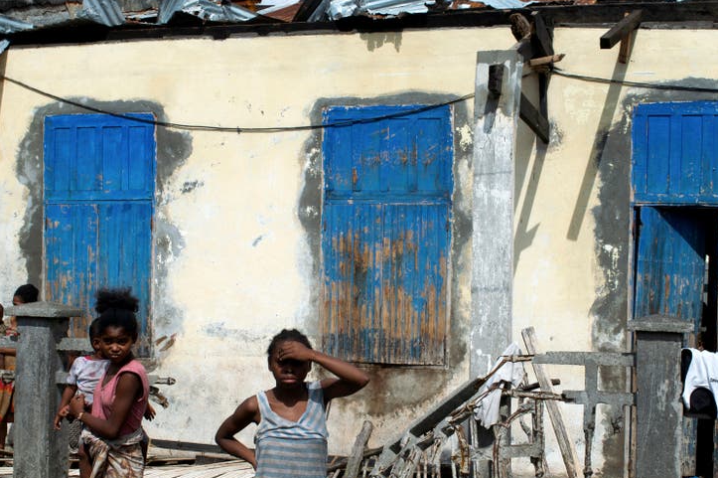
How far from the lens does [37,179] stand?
9.85 metres

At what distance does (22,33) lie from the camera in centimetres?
985

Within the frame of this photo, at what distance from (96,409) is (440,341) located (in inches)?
167

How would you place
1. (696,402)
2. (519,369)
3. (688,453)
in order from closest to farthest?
(696,402)
(519,369)
(688,453)

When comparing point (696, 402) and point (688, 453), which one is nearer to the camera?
point (696, 402)

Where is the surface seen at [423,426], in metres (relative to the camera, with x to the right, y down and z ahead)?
(0.37, 1.08, 5.84)

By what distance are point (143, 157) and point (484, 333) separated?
4.20 m

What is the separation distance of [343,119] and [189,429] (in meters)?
3.14

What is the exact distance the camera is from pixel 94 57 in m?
9.75

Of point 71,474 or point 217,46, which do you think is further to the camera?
point 217,46

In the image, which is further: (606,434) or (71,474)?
(606,434)

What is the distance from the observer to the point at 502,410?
17.9 ft

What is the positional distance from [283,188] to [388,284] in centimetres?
131

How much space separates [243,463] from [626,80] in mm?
4382

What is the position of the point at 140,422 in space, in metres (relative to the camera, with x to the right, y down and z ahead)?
(-1.06, 0.89, 4.94)

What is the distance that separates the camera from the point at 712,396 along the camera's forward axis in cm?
492

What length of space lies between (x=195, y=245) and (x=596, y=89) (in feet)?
12.5

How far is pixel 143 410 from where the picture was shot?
499 centimetres

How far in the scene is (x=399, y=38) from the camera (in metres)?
8.97

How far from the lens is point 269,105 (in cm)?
927

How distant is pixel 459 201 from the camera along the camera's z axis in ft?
28.7

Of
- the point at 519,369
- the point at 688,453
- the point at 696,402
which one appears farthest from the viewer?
the point at 688,453

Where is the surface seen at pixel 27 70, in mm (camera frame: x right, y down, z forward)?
(-3158, -1602, 9933)
